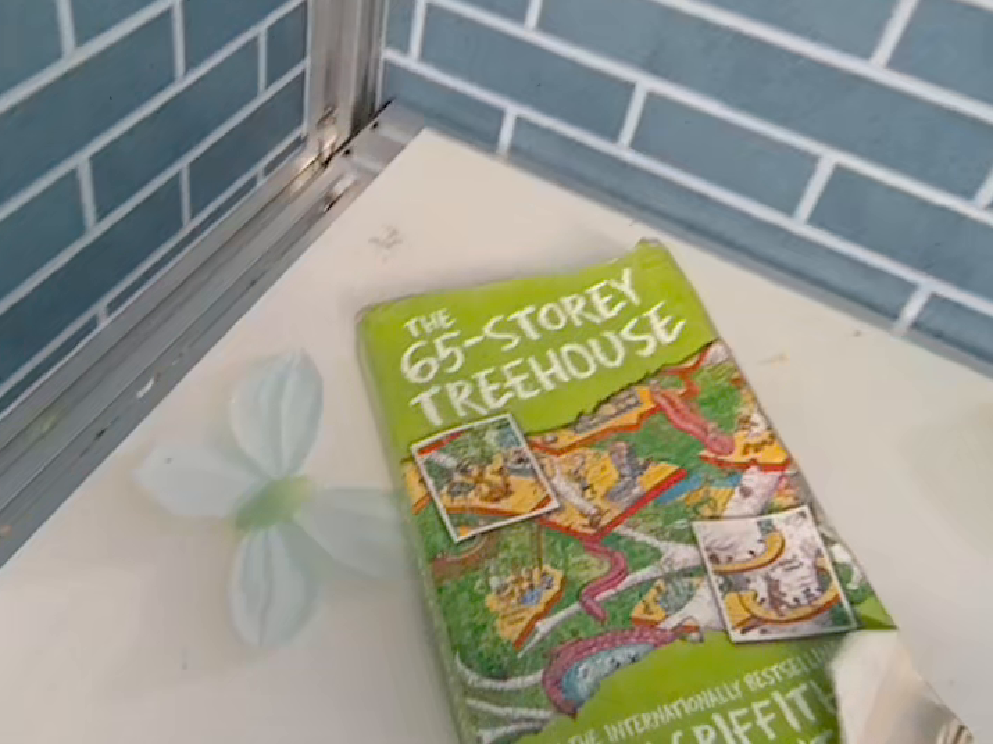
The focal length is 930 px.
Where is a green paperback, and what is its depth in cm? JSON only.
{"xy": [620, 557], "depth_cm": 29.0}
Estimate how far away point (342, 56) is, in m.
0.507
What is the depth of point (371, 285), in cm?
41.1
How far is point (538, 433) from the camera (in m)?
0.324
